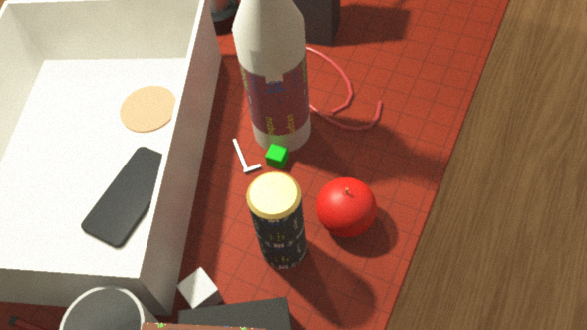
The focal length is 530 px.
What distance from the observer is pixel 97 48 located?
790 mm

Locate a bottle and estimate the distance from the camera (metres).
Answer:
[271,45], 0.536 metres

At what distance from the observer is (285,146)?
682 mm

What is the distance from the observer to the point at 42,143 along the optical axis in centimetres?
72.8

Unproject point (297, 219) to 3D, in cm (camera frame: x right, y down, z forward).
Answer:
(0.3, 5.4, 52.2)

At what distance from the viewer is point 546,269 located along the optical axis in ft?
4.43

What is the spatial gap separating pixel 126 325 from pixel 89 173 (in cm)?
22.4

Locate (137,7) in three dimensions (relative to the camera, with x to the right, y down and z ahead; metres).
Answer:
(-0.218, -0.220, 0.717)

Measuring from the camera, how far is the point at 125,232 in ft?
2.08

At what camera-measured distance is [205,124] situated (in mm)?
714

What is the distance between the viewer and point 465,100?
0.72 m

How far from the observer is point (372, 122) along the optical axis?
70.6cm

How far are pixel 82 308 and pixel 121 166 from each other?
0.24m
